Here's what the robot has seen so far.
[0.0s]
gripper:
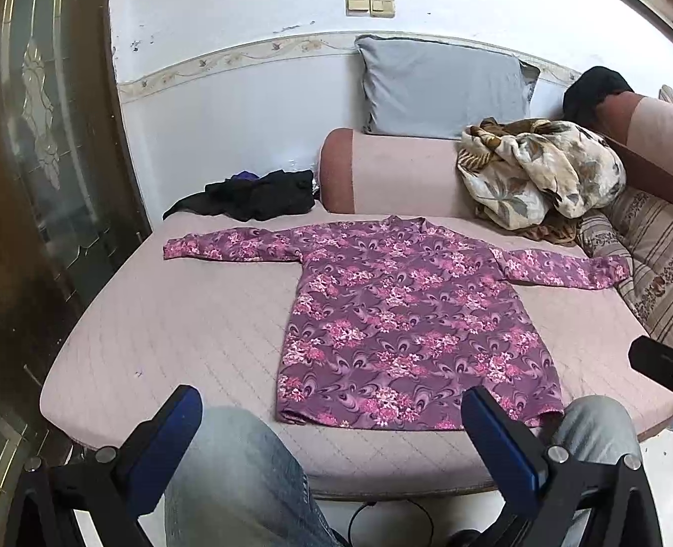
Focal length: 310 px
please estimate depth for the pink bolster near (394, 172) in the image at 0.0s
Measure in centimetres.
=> 84.3 cm
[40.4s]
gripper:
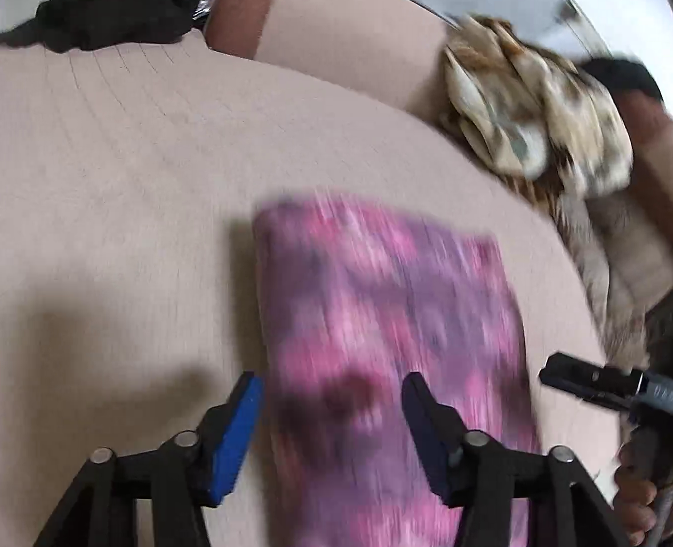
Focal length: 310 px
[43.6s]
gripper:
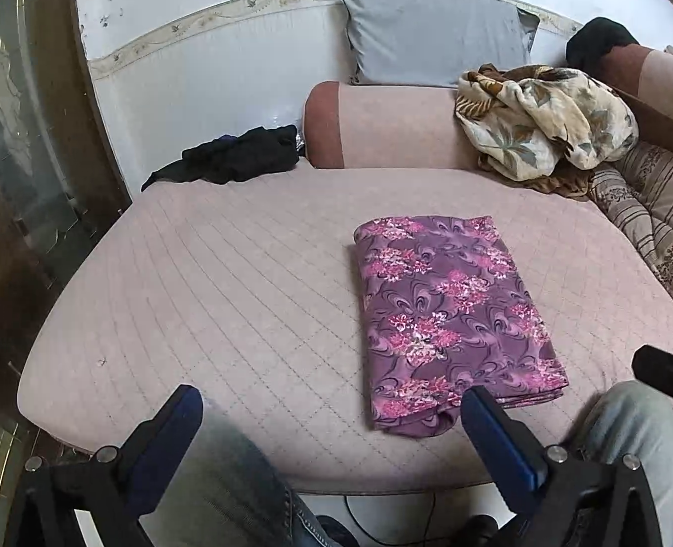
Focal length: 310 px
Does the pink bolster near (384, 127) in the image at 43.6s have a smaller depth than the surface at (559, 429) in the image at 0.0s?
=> no
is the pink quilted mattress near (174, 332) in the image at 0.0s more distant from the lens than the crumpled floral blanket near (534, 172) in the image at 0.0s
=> no
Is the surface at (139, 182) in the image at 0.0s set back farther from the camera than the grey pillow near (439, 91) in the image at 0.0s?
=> yes
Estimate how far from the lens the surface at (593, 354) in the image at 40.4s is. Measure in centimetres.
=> 38.0 cm
